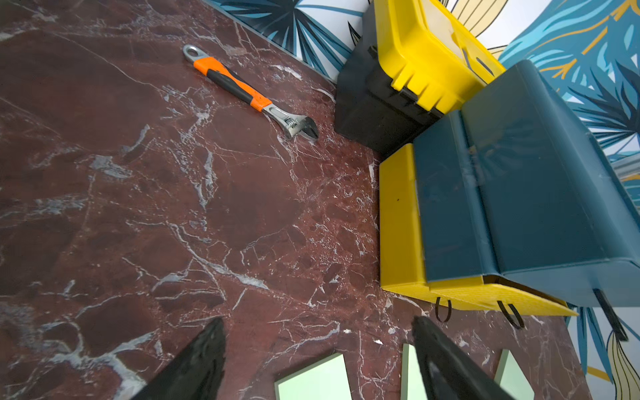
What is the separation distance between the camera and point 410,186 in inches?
11.98

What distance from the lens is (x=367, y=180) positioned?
1.277 feet

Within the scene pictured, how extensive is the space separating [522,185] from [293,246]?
233mm

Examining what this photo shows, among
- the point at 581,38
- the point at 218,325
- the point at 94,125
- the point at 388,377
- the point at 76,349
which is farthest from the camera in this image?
the point at 581,38

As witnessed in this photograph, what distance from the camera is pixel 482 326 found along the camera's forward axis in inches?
15.95

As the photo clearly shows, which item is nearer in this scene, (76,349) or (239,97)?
(76,349)

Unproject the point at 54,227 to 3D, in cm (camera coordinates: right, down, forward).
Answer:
(-21.3, 2.1, 18.0)

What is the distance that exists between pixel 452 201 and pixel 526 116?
95mm

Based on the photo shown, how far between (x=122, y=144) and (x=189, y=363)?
0.242 metres

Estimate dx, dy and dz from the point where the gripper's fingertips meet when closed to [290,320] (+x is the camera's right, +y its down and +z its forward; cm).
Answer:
(-3.1, 7.3, 15.0)

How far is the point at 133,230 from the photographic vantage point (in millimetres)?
205

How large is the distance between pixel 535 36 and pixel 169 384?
0.620 m

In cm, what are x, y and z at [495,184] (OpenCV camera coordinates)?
(16.9, -1.4, 21.3)

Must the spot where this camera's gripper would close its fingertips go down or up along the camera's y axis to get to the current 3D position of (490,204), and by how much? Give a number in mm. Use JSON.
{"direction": "up", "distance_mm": 46}

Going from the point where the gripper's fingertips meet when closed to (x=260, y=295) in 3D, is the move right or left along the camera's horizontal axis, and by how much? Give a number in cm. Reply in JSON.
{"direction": "left", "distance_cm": 6.3}

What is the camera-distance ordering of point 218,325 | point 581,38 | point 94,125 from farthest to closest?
1. point 581,38
2. point 94,125
3. point 218,325

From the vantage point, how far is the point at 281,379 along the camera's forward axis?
0.219 meters

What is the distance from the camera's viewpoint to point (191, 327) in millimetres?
200

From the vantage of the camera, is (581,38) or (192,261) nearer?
(192,261)

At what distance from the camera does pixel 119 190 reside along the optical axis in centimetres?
21.0

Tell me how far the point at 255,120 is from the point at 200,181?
11.6cm

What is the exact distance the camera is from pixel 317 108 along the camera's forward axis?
1.284ft

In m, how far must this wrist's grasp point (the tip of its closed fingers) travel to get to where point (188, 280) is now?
0.171

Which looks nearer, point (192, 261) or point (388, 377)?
point (192, 261)

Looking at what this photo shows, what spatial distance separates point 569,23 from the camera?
37.3cm

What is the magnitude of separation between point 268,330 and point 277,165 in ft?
0.613

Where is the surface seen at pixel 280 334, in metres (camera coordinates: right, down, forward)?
(-0.040, 0.133, 0.235)
